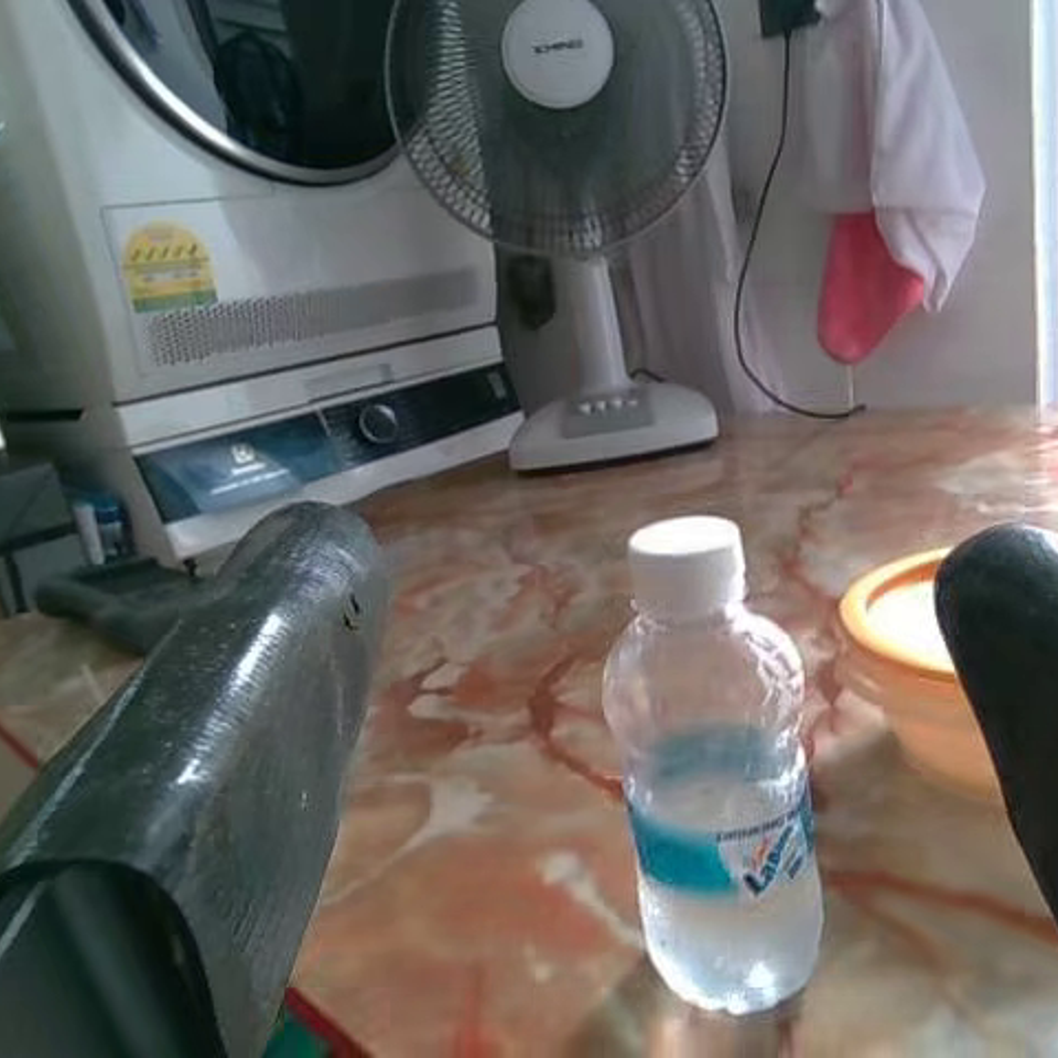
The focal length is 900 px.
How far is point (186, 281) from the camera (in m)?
0.974
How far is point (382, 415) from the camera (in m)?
1.188
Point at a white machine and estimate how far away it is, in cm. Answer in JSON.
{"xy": [225, 245], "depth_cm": 100.1}
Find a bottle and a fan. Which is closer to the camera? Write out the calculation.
Bottle: at (719, 774), depth ~ 22.8 cm
Fan: at (558, 199), depth ~ 97.0 cm
Depths: 22.8 < 97.0
Closer to the camera: bottle
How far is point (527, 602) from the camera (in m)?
0.595
